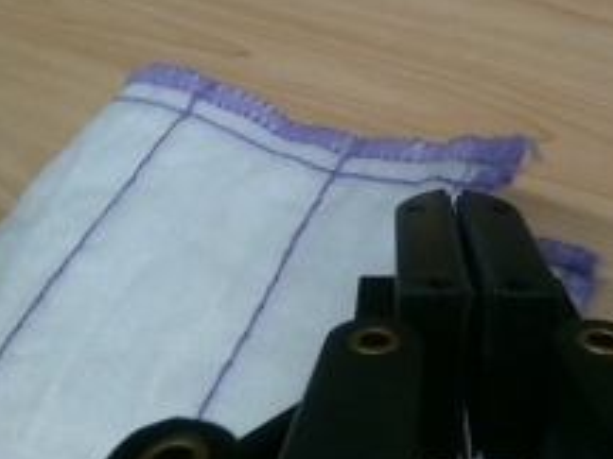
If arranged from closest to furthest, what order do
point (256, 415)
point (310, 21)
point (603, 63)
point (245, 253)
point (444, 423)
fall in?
point (444, 423) < point (256, 415) < point (245, 253) < point (603, 63) < point (310, 21)

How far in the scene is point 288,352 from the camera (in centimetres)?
11.5

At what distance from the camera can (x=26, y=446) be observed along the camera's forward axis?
0.111 metres

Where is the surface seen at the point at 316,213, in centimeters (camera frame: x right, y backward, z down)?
(0.2, -13.1, -0.3)

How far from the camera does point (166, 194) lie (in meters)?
0.145

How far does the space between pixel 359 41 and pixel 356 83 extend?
0.018 m

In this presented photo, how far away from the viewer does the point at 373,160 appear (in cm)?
14.0

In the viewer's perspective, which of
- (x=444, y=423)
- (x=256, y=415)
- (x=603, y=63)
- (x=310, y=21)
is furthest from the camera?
(x=310, y=21)

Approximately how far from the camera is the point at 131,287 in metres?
0.132

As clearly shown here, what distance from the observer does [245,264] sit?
0.423 ft

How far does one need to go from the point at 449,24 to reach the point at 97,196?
11.4 cm

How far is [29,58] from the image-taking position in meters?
0.223

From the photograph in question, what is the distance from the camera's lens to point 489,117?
16.4 centimetres

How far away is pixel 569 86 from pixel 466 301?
115 mm

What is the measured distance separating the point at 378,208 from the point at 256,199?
28mm

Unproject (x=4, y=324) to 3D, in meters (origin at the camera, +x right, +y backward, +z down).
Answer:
(-0.066, -0.148, 0.021)

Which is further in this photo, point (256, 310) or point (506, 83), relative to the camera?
point (506, 83)

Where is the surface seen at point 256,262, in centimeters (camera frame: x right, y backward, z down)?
(-1.0, -12.9, 0.7)

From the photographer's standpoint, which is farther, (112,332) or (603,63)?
(603,63)

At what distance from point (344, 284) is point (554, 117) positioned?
0.083 m

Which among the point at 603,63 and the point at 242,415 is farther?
the point at 603,63

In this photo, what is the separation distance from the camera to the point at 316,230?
0.421 feet
